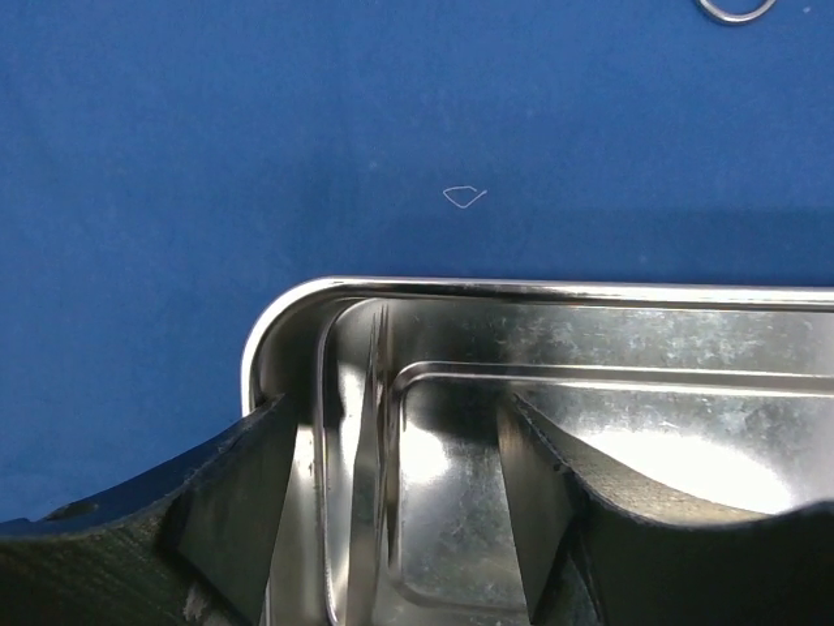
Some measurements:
Along the direction of approach, how far does the tray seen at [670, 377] lie ahead of the tips?
1.4 cm.
Relative to where the hand is now, is the tray left or right?
Right.
